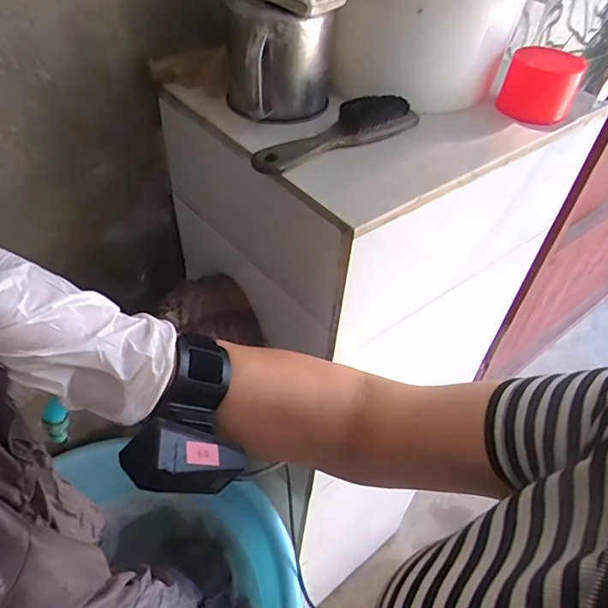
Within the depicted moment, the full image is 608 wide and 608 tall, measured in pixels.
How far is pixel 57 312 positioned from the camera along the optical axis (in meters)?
0.239

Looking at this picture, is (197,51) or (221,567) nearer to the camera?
(197,51)

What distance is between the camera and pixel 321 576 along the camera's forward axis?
1.209 meters

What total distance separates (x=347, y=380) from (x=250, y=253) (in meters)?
0.181

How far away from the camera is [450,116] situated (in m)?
0.456

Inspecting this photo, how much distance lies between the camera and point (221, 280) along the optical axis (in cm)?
53.7

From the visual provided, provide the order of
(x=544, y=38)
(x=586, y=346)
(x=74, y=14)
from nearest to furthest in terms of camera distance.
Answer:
(x=74, y=14), (x=544, y=38), (x=586, y=346)

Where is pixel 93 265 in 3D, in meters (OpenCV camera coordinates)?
(-0.230, -0.043, 0.546)

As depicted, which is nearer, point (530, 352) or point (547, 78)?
point (547, 78)

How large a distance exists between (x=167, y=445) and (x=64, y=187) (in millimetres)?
328

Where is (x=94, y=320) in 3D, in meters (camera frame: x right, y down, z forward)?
(-0.108, 0.009, 0.257)

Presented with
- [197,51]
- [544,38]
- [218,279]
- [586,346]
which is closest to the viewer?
[197,51]

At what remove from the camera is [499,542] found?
0.805ft

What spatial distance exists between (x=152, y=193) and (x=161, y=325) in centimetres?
30.3

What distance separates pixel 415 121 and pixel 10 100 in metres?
0.343

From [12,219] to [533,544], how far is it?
1.593 feet

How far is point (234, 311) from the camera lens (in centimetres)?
51.9

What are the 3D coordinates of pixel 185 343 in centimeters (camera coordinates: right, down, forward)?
(-7.0, 2.4, 29.6)

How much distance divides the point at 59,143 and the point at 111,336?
28.4 cm

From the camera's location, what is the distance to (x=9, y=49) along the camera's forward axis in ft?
1.284

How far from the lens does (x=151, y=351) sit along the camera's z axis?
271mm

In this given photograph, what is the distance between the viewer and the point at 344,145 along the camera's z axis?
0.401 metres
